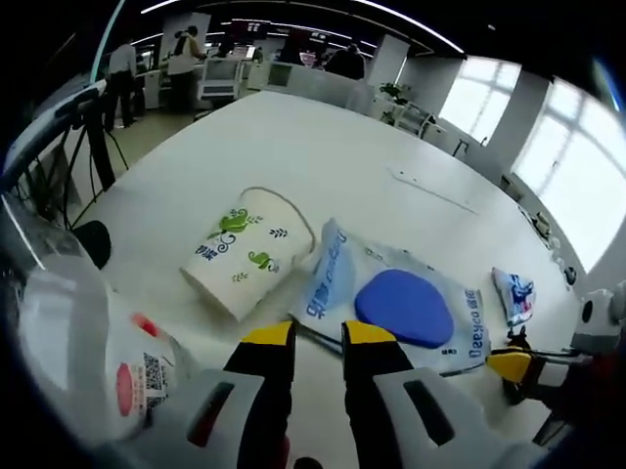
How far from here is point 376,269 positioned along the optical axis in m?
0.191

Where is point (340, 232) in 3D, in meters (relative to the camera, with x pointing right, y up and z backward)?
(0.021, 0.001, -0.197)

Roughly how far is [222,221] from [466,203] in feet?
1.807

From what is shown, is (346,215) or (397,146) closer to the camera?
(346,215)

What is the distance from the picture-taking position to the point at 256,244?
0.118m

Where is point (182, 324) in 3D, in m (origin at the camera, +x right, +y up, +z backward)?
(-0.100, -0.067, -0.116)

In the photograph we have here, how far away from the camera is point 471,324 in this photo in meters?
0.161

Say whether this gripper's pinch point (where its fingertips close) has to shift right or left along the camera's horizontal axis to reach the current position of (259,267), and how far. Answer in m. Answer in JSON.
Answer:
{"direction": "left", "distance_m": 0.032}

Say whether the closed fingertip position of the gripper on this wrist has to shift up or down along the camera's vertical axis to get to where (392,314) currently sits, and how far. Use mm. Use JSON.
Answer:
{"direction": "down", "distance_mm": 18}

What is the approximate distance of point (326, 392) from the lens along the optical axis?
0.113 metres

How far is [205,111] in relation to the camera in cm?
216.6

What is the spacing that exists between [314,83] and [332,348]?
3.335 feet

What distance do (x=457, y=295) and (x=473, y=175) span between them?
0.923 metres

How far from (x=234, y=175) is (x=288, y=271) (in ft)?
0.585

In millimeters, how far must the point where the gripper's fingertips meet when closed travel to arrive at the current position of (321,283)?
31

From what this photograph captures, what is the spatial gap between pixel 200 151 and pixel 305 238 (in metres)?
0.260

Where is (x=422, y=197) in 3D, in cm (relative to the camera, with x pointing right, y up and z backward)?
(20.0, 6.8, -36.2)

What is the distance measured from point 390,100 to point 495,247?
3373 millimetres

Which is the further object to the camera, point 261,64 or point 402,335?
point 261,64

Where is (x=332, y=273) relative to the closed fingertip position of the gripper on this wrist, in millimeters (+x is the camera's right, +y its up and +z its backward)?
(13, 17, -43)

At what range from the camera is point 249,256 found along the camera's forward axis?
0.369ft

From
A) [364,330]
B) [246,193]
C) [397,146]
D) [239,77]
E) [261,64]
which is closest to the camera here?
[364,330]

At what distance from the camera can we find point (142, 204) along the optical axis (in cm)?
17.3

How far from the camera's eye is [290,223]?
0.446ft

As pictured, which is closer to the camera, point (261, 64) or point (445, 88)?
point (445, 88)

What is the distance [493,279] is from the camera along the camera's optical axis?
254 mm

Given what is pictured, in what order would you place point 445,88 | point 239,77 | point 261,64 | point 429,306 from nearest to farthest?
1. point 429,306
2. point 239,77
3. point 445,88
4. point 261,64
